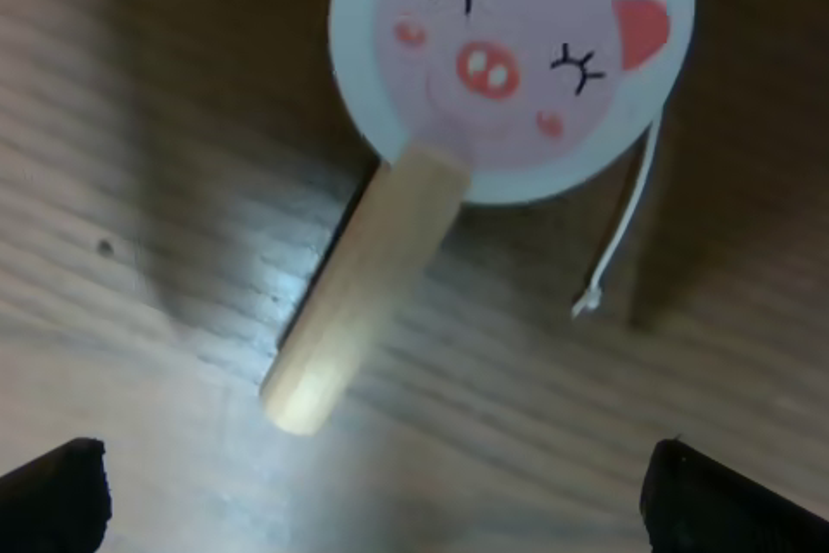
The true width of the pale bare-wood handle at pixel column 363, row 289 is 1.4cm.
As the crow flies, the pale bare-wood handle at pixel column 363, row 289 to the pig toy at pixel column 510, row 64 is 4.1cm.
The distance from the camera to the pig toy at pixel column 510, row 64 comes out to 7.9cm.
Looking through the camera, the pale bare-wood handle at pixel column 363, row 289 is about 9.3cm away.
